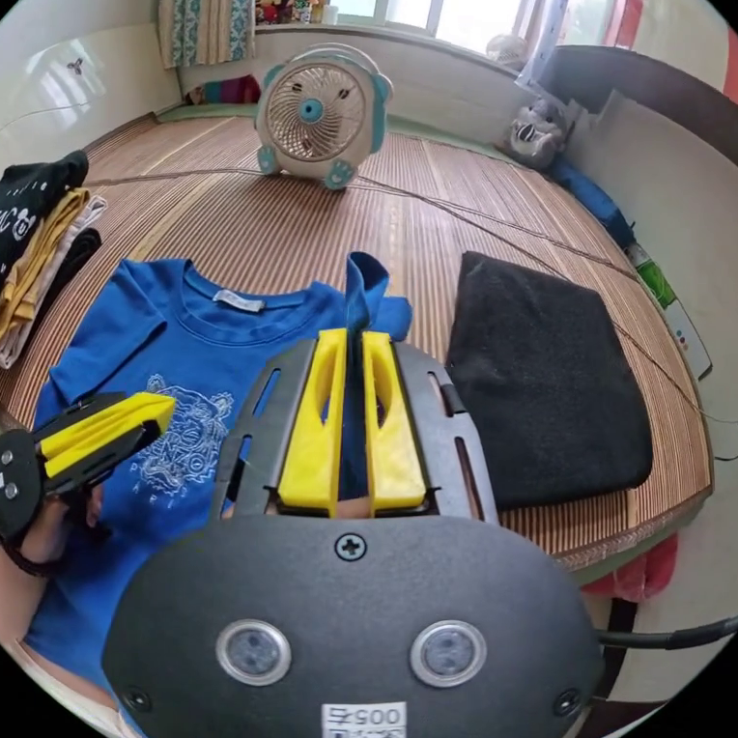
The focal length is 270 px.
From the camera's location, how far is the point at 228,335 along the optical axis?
0.30 meters

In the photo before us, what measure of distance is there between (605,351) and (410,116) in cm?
143.1

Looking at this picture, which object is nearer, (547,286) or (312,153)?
(547,286)

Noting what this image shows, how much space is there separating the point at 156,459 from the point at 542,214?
1045 millimetres

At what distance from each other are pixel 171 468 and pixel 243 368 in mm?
137

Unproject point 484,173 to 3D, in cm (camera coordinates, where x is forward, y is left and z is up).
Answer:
(74.8, -41.4, 67.5)

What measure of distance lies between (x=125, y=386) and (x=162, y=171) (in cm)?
67.5

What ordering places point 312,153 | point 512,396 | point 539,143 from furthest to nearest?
point 539,143 → point 312,153 → point 512,396

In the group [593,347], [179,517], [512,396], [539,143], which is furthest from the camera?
[539,143]

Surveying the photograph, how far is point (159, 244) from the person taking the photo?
0.35m

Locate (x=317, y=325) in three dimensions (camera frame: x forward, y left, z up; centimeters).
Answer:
(32.7, 6.4, 5.4)

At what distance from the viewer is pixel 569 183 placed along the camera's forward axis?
87.5 cm

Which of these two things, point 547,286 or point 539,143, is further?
point 539,143

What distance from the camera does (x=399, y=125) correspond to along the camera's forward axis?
37.13 inches

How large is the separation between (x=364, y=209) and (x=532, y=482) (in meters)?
0.53

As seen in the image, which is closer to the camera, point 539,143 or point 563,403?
point 563,403

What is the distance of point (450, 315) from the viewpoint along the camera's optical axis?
1.225ft

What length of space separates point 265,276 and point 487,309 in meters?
0.31

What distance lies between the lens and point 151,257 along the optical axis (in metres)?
0.34

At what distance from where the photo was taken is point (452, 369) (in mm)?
283

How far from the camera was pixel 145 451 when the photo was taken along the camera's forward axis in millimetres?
227

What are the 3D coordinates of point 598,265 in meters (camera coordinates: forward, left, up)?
(0.574, -0.661, 0.279)

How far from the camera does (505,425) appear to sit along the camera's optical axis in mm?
259
